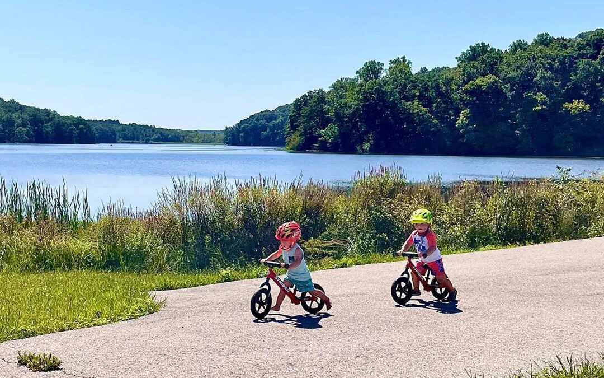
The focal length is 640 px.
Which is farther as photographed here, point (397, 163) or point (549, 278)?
point (397, 163)

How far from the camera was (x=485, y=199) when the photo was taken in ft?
56.7

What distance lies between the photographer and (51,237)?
545 inches

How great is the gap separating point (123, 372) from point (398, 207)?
11.0 m

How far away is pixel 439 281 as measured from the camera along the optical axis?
8508 mm

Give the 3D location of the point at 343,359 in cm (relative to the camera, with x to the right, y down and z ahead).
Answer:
(39, 163, 612)

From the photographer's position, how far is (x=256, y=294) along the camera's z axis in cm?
763

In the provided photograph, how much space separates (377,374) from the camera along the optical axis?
5.71m

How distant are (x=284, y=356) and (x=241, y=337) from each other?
0.84 meters

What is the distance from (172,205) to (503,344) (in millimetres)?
9892

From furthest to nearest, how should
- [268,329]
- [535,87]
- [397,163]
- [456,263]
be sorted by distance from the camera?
1. [535,87]
2. [397,163]
3. [456,263]
4. [268,329]

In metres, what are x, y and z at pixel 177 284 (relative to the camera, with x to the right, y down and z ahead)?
(-2.08, 1.59, 10.68)

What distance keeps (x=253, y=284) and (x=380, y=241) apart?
5374mm

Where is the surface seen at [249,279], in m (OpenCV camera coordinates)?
(-0.94, 1.60, 11.35)

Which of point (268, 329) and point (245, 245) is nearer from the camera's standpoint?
point (268, 329)

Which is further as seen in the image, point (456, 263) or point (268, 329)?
point (456, 263)

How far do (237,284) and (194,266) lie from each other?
3.09 meters

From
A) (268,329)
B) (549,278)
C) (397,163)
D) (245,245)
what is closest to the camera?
(268,329)

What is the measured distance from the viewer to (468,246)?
15586 millimetres

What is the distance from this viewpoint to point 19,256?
513 inches

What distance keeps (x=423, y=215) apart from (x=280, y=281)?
209 cm

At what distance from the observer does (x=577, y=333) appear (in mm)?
7031

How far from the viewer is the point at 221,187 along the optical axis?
15.7m
